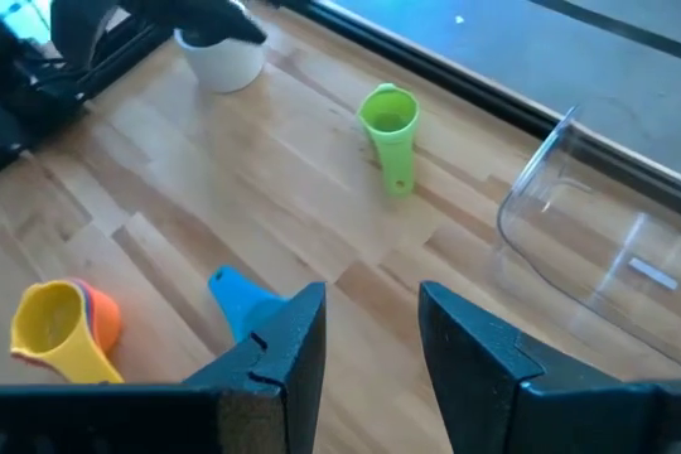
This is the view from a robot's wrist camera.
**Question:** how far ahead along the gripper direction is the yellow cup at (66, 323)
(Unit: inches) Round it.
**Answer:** 10

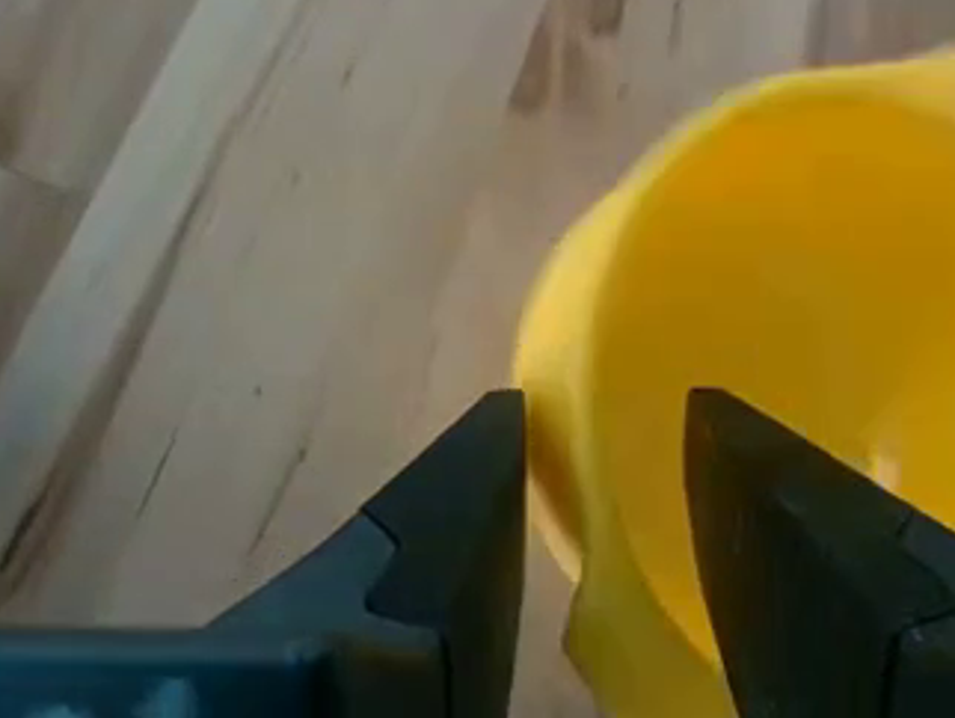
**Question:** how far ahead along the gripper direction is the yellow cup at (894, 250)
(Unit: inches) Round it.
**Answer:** 1

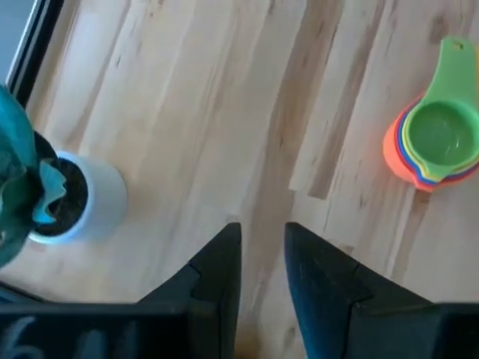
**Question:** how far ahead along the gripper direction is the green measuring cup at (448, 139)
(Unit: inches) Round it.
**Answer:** 8

